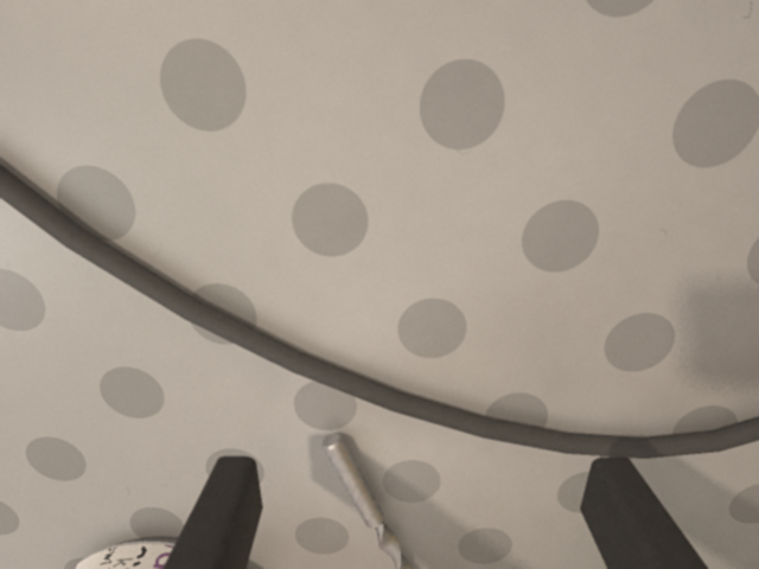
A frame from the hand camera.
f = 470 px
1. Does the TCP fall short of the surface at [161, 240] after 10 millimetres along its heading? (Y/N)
Y.
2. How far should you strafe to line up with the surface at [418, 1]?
Left by 3 millimetres.
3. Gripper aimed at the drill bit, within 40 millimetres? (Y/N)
Y.
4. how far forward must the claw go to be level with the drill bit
Around 17 millimetres.
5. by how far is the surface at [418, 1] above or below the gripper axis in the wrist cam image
Up by 102 millimetres.
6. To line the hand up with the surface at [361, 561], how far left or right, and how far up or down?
Left by 17 millimetres, down by 61 millimetres.
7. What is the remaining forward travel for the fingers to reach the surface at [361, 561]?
Around 23 millimetres.
